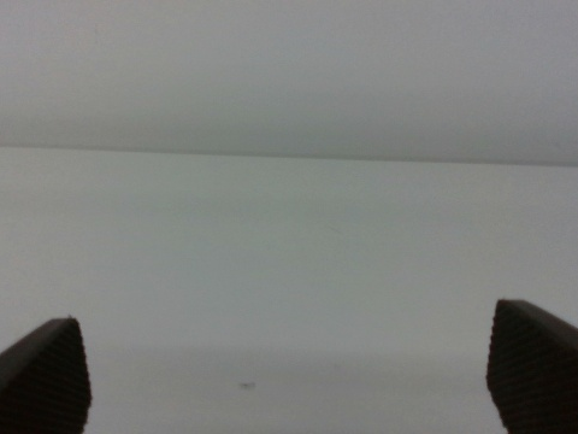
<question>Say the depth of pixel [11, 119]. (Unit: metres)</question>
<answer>roughly 0.618 metres</answer>
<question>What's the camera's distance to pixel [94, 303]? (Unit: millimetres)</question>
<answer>roughly 393 millimetres</answer>
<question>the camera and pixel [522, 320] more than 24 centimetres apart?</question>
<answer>no</answer>
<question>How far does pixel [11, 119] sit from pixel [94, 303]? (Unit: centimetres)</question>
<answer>roughly 33.8 centimetres</answer>
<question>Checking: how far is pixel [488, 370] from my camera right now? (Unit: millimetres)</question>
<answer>roughly 123 millimetres</answer>
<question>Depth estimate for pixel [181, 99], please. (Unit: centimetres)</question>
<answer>roughly 60.5 centimetres</answer>
